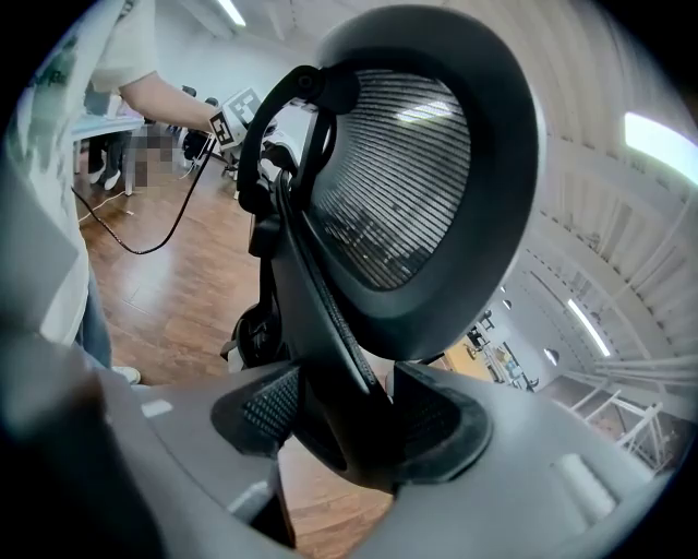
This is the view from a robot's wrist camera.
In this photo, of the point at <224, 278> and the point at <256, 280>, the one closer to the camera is the point at <224, 278>.
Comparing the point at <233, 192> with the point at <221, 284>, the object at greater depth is the point at <233, 192>.
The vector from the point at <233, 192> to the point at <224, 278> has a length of 1.86 metres.
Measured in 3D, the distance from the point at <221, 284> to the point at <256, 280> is 0.32 metres.
